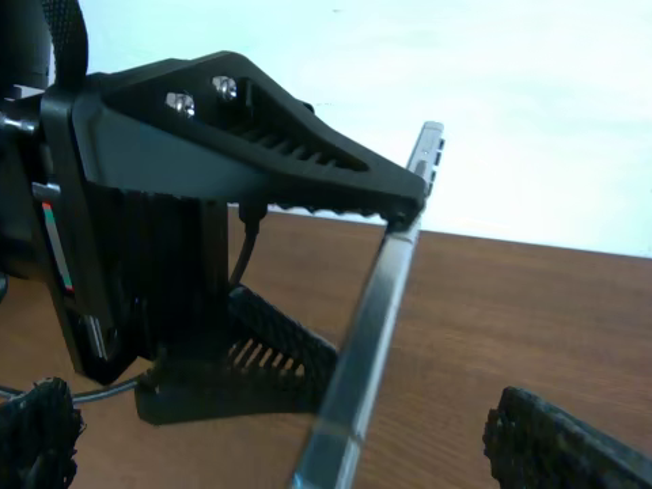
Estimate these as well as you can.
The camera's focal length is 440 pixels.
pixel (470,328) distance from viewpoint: 15 in
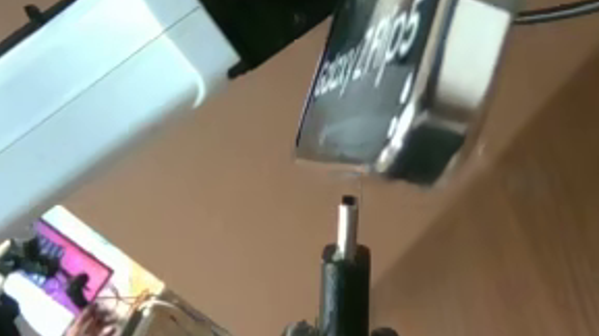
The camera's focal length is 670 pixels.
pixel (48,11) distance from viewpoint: 9 in
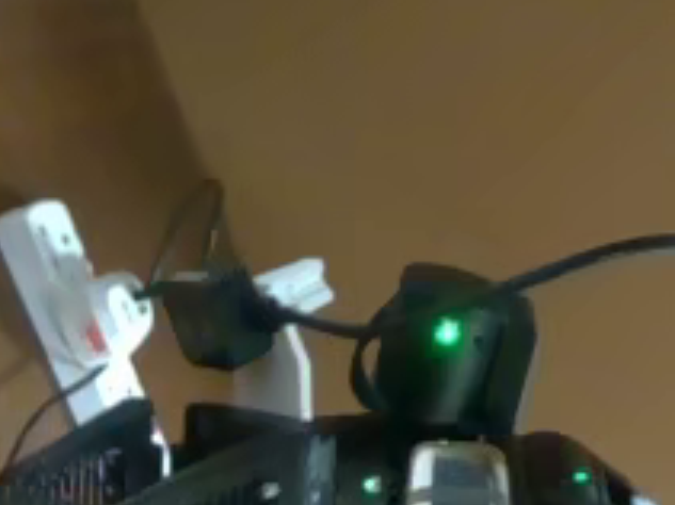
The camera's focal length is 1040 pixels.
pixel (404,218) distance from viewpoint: 40 in
